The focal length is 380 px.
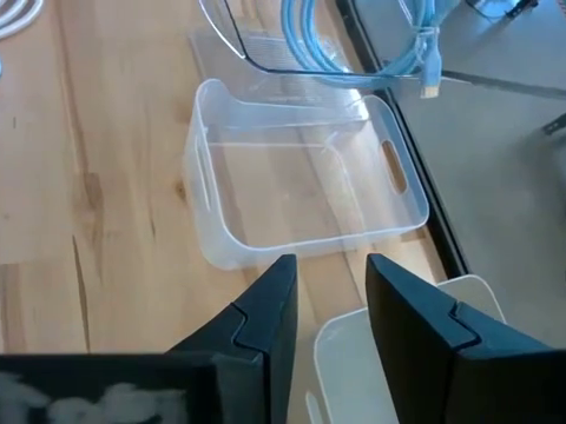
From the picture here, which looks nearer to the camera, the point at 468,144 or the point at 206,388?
the point at 206,388

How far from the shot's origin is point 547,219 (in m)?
2.161

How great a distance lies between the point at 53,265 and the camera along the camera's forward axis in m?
0.271

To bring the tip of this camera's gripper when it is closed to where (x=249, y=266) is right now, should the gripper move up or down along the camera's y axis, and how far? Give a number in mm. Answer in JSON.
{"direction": "down", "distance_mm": 29}

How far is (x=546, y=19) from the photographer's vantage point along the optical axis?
346.7 cm

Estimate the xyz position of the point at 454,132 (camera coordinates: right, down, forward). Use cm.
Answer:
(96.8, -44.9, 210.4)

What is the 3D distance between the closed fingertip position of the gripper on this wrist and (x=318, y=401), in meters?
0.164

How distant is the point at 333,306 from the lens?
0.350 meters

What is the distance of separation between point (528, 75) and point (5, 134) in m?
3.441

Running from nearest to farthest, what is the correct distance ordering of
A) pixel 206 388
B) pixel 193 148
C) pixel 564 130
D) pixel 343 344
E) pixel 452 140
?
pixel 206 388 → pixel 193 148 → pixel 343 344 → pixel 452 140 → pixel 564 130

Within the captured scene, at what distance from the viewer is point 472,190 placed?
6.442ft

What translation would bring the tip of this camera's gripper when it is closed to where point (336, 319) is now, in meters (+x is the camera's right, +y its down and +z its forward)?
(0.019, 0.054, 0.145)

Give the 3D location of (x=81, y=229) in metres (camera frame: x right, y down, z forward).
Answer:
(-0.147, 0.012, 0.288)

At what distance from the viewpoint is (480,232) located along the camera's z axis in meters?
1.859

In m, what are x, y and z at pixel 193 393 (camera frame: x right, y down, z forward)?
(-0.008, 0.017, 0.036)

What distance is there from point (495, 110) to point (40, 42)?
8.734 feet

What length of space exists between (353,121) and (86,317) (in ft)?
1.099

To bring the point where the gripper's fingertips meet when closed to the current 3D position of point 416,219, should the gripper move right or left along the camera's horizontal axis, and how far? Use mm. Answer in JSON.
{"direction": "right", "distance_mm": 106}

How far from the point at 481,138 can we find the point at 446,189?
1.885 feet

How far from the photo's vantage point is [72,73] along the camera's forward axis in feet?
1.092

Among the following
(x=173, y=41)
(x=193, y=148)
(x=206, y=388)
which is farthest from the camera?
(x=173, y=41)

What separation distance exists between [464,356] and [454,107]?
2446mm

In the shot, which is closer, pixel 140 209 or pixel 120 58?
pixel 140 209

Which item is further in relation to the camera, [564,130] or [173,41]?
[564,130]

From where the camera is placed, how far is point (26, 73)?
0.316 m

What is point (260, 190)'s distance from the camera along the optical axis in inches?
14.43

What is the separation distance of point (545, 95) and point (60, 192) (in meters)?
3.458
